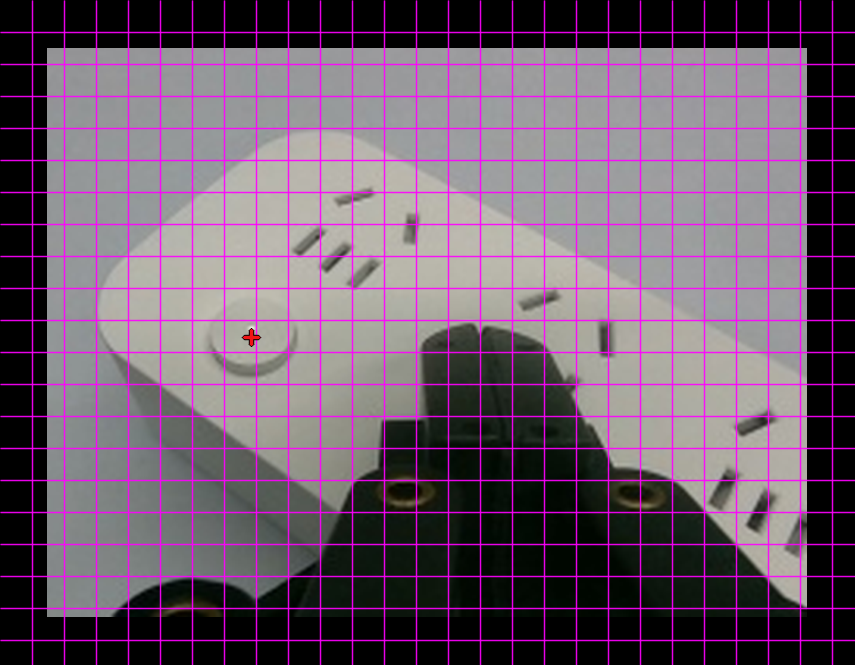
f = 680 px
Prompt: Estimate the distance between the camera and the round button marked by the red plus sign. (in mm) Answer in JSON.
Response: {"result_mm": 112}

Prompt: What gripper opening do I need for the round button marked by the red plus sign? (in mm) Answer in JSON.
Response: {"result_mm": 14}

